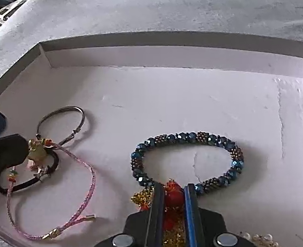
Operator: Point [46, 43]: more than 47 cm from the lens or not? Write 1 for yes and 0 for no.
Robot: 0
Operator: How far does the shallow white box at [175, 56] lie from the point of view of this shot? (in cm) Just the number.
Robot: 21.5
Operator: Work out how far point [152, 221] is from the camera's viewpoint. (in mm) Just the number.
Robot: 90
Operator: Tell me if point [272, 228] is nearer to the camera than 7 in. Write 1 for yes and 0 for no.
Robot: 1
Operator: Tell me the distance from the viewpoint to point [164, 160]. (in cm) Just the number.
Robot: 15.8
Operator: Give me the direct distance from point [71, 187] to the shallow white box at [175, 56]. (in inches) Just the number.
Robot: 5.4
